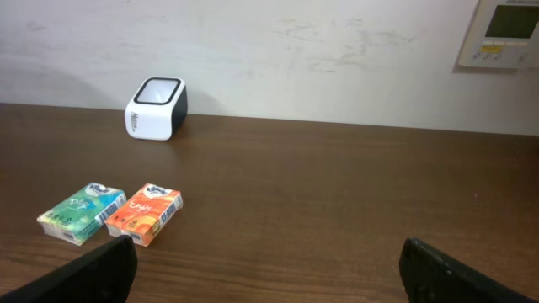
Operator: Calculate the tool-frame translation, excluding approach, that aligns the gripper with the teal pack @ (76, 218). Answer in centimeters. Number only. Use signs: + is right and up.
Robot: -21.3, -12.2
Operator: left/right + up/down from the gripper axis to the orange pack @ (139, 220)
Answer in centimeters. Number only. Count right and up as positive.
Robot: -14.0, -12.1
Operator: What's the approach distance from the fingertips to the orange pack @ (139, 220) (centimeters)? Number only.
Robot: 16.6
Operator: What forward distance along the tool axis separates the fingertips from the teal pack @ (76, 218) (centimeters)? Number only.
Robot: 16.8
